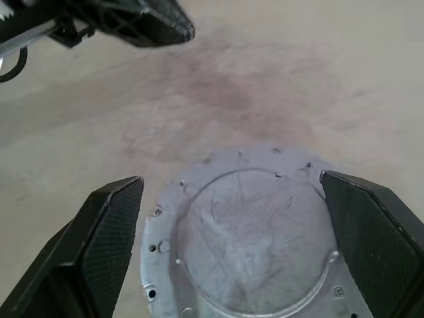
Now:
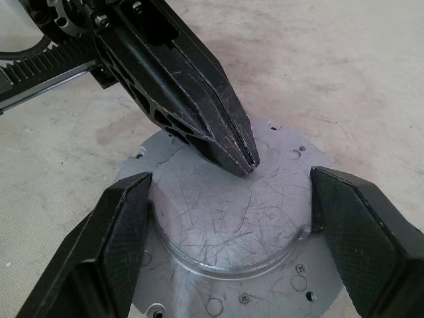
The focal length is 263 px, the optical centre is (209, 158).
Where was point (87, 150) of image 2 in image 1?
hidden
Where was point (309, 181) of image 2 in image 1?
moved
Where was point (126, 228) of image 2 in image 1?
on the gripper
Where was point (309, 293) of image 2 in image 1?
on the gripper
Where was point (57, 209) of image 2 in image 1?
hidden
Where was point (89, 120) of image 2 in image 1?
hidden
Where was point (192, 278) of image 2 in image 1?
out of view
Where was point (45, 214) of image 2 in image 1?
hidden
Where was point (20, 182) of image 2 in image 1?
hidden
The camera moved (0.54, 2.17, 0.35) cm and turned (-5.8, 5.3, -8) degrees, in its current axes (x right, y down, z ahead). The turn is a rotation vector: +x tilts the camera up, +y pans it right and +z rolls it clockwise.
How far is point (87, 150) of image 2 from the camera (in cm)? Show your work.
Same point in image 1: hidden, so can't triangulate
Estimated depth ≈ 15.4 cm
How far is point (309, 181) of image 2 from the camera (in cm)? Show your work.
Same point in image 1: it moved, so can't triangulate
Estimated depth ≈ 9.9 cm
